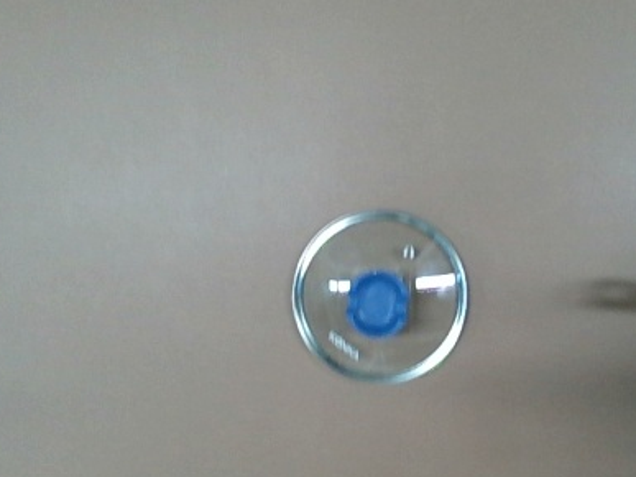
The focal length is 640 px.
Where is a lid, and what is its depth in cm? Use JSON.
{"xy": [382, 298], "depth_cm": 58.1}
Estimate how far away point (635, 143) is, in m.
0.611
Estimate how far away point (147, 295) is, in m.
0.646
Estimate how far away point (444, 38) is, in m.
0.606
